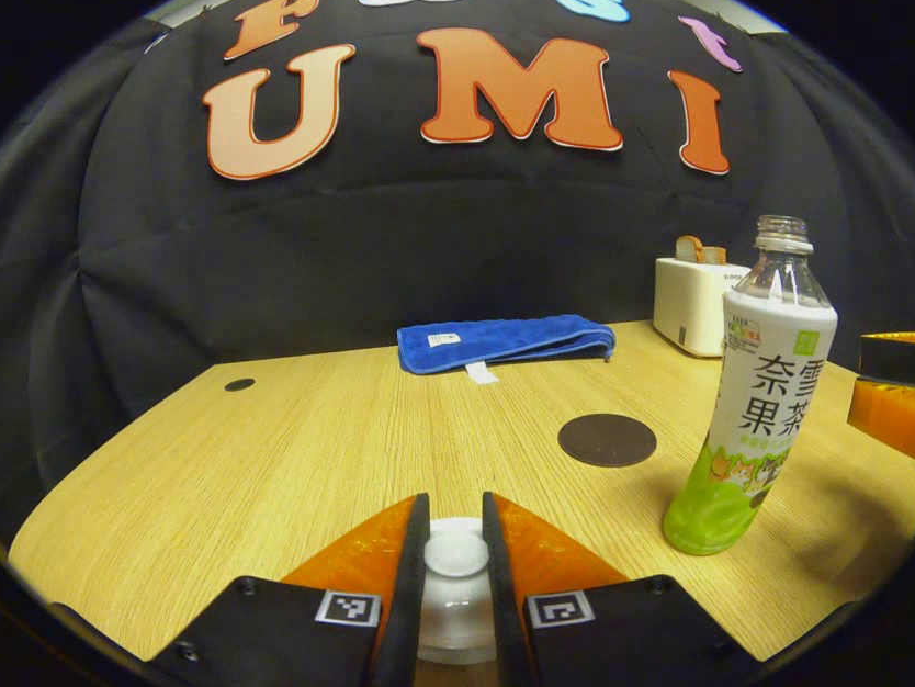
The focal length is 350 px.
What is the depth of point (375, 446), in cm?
35.7
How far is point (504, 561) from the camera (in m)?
0.095
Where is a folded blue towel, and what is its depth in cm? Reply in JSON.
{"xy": [500, 345], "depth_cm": 58.7}
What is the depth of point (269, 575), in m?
0.172
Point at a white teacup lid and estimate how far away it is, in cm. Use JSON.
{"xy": [456, 598], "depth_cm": 9.0}
